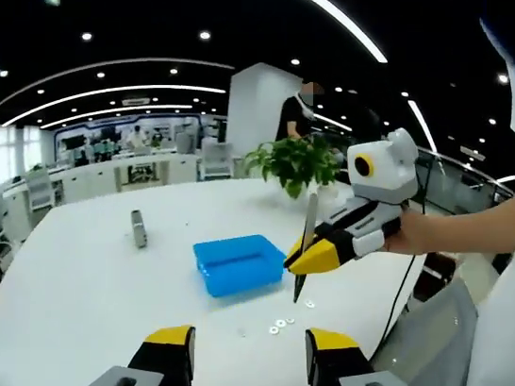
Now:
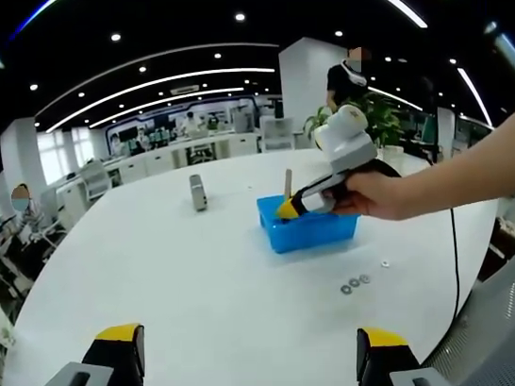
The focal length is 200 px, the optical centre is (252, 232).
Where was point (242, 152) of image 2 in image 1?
[182, 176]
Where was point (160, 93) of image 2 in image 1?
[112, 102]
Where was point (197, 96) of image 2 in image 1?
[146, 110]
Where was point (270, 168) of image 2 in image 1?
[207, 202]
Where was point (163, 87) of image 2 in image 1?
[116, 96]
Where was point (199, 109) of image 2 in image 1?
[145, 123]
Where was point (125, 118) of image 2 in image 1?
[75, 123]
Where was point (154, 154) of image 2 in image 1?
[97, 168]
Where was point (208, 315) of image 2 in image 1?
hidden
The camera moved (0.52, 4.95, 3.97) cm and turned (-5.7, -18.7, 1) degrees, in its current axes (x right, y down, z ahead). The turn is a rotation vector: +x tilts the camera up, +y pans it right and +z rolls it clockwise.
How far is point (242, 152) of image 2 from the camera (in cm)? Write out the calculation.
Match in image 1: (182, 176)
Lens distortion: too large to triangulate
Estimated depth ≈ 260.7 cm
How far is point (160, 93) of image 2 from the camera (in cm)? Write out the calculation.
Match in image 1: (112, 102)
Lens distortion: too large to triangulate
Estimated depth ≈ 416.6 cm
